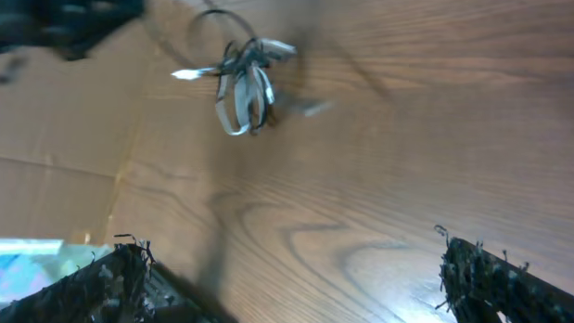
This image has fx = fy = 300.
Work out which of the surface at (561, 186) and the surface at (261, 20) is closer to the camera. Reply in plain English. From the camera's viewpoint, the closer of the surface at (561, 186) and the surface at (261, 20) is the surface at (561, 186).
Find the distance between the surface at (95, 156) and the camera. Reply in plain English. The z-distance from the camera to the surface at (95, 156) is 0.869 metres.
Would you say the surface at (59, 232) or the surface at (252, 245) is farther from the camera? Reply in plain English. Comparing the surface at (252, 245) and the surface at (59, 232), the more distant object is the surface at (59, 232).
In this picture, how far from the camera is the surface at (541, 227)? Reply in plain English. The surface at (541, 227) is at a depth of 0.252 metres.
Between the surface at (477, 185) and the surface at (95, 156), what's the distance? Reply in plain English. The straight-line distance between the surface at (477, 185) and the surface at (95, 156) is 0.943 metres.
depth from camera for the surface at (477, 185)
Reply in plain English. The z-distance from the camera to the surface at (477, 185) is 0.291 metres.
